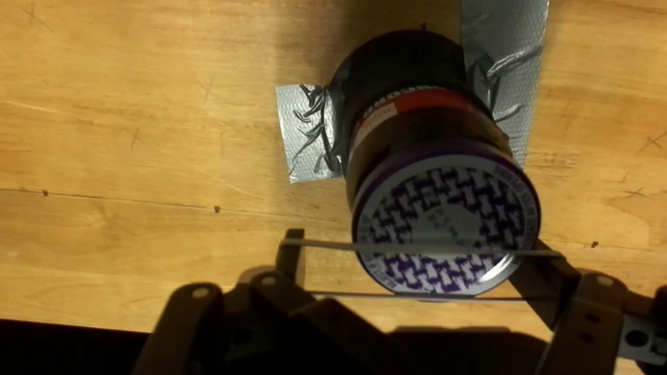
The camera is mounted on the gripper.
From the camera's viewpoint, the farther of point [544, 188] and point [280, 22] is point [544, 188].
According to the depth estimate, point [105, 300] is 0.345 m from the camera.
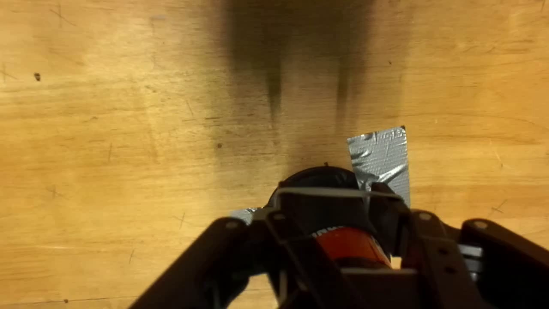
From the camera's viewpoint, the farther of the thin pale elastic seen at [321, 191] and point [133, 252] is point [133, 252].
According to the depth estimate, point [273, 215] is 0.126 m from the camera.
